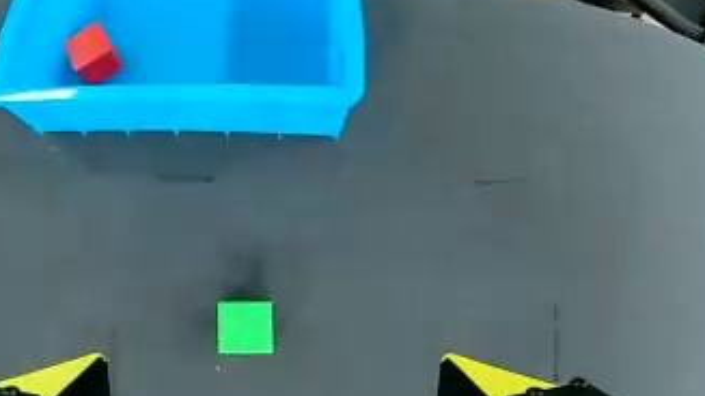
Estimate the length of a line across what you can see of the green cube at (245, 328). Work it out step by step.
Physical span: about 2.9 cm
Edges: (218, 328), (272, 328)
Span in pixels = 272 - 218 = 54 px
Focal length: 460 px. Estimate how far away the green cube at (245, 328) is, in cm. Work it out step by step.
Depth = focal length * physical span / span in pixels = 460 * 2.9 / 54 = 24.7 cm
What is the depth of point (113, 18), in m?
0.312
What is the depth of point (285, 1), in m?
0.318
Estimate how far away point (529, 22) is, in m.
0.328
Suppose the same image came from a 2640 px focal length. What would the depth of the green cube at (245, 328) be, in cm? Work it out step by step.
Depth = focal length * physical span / span in pixels = 2640 * 2.9 / 54 = 141.8 cm
